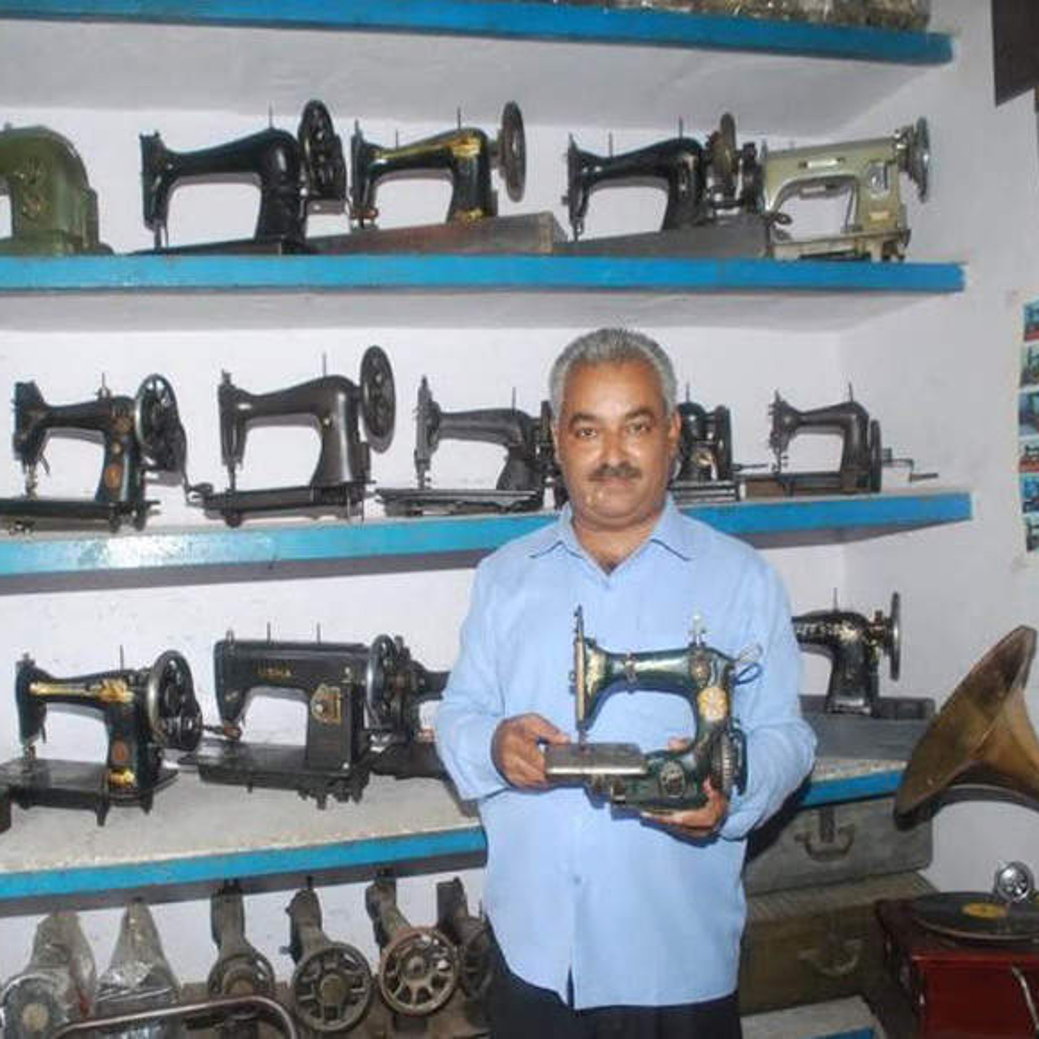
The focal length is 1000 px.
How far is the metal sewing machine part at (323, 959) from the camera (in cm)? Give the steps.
Edges: (309, 886), (315, 1038)
Physical size ≈ 34.9 cm
Size in pixels = √((315 - 309)² + (1038 - 886)²) = 152 px
Depth = focal length · physical size / size in pixels = 1000 · 34.9 / 152 = 229.6 cm
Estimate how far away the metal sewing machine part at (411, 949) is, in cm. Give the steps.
Edges: (388, 874), (406, 1019)
Physical size ≈ 33.7 cm
Size in pixels = √((406 - 388)² + (1019 - 874)²) = 146 px
Depth = focal length · physical size / size in pixels = 1000 · 33.7 / 146 = 230.8 cm
